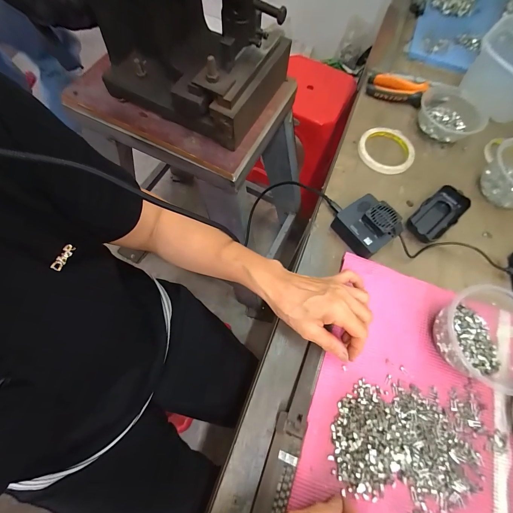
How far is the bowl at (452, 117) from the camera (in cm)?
49.1
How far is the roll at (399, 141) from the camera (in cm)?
47.4
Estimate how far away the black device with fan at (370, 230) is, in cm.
39.3
